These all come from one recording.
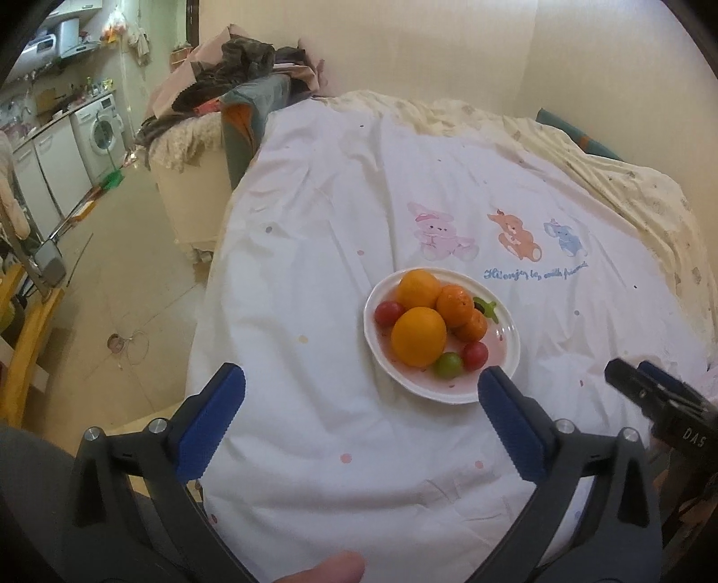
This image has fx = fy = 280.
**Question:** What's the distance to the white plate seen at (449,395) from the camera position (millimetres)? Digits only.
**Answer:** 257

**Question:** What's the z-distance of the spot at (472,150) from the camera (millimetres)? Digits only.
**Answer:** 763

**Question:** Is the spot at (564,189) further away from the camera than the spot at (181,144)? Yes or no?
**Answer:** Yes.

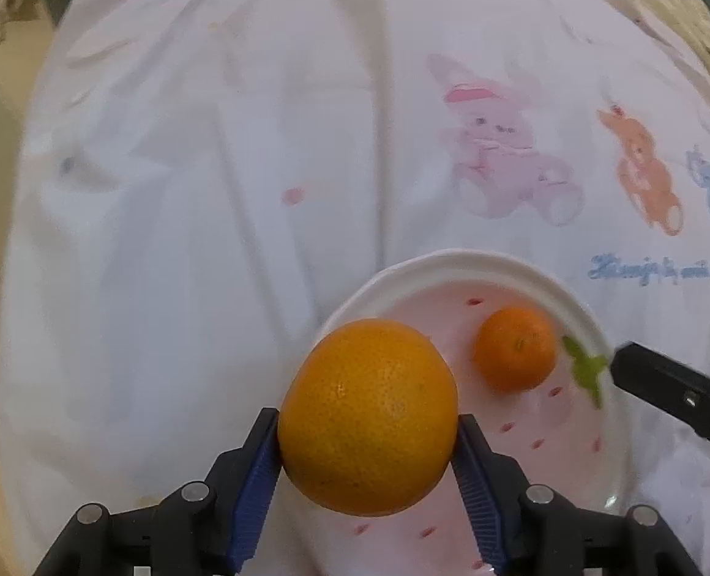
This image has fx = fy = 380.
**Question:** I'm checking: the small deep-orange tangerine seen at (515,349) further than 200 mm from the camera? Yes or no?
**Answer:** No.

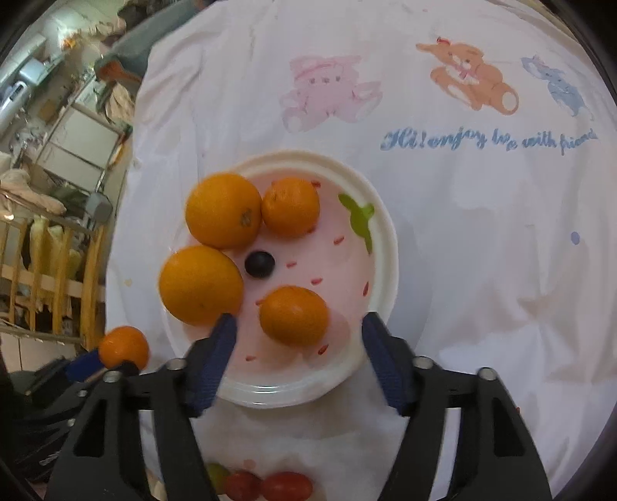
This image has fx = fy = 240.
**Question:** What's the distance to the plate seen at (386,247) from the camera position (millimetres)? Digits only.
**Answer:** 134

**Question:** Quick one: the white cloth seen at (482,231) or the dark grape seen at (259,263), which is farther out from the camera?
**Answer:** dark grape

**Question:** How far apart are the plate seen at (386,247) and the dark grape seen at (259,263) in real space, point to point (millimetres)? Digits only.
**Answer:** 92

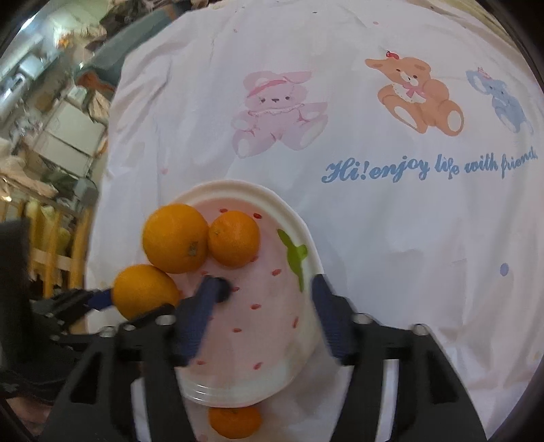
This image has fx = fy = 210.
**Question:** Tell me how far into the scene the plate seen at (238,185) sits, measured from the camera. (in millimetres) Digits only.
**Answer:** 176

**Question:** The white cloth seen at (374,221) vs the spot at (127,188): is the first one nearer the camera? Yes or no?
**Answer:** Yes.

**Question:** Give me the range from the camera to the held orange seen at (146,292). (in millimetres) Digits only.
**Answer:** 140

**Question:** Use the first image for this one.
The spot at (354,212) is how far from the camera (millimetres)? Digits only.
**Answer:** 451

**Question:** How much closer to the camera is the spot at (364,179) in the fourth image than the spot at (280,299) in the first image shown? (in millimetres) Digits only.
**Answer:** 155

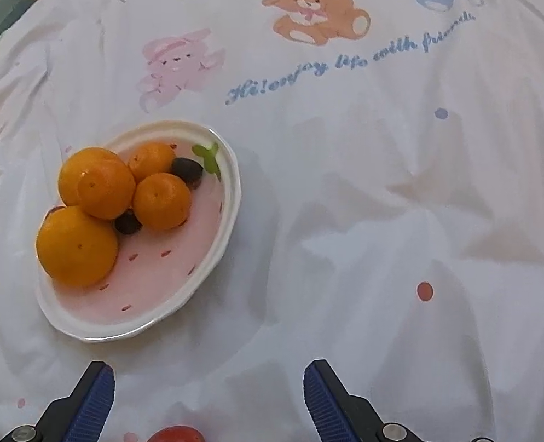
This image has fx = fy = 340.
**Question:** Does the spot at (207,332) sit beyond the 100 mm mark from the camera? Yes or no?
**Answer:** Yes.

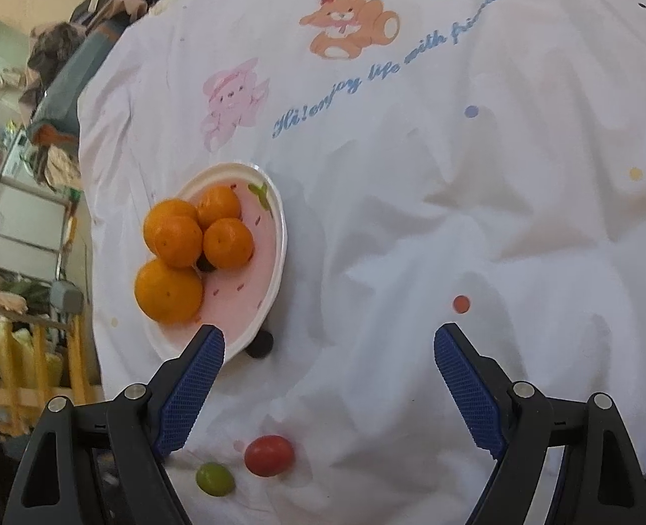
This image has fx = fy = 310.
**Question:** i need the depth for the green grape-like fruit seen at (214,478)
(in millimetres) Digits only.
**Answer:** 191

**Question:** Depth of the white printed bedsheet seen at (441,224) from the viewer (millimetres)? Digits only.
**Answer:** 186

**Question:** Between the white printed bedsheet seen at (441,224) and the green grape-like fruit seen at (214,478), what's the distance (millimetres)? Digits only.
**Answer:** 258

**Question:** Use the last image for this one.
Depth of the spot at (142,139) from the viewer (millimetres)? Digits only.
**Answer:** 392

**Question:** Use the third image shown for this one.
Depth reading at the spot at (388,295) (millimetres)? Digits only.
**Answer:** 125

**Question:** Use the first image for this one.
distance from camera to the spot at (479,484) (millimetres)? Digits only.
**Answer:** 194

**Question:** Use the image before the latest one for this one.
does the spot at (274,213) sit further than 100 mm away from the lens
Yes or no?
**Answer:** Yes.

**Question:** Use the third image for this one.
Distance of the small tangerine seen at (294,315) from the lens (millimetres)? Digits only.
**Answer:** 131

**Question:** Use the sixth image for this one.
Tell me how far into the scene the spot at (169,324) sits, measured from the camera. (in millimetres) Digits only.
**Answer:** 255

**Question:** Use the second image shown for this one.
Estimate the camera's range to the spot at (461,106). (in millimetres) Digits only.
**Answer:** 247

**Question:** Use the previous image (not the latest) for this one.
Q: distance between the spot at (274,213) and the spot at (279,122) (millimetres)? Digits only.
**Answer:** 81

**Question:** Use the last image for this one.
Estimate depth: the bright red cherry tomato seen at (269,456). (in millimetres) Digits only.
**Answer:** 176

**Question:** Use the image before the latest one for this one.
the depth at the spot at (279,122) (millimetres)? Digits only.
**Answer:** 257

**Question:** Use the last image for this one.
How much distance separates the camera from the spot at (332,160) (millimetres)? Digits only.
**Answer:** 230

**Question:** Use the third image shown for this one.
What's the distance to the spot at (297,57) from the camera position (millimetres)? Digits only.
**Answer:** 238

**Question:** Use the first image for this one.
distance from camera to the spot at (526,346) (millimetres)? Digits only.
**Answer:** 311

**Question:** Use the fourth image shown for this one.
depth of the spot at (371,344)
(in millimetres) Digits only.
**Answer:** 62

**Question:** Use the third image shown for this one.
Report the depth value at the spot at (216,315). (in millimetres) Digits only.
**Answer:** 157

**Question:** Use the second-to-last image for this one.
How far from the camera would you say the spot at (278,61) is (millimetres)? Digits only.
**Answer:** 295

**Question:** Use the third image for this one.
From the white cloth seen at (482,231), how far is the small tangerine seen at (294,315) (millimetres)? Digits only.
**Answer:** 132

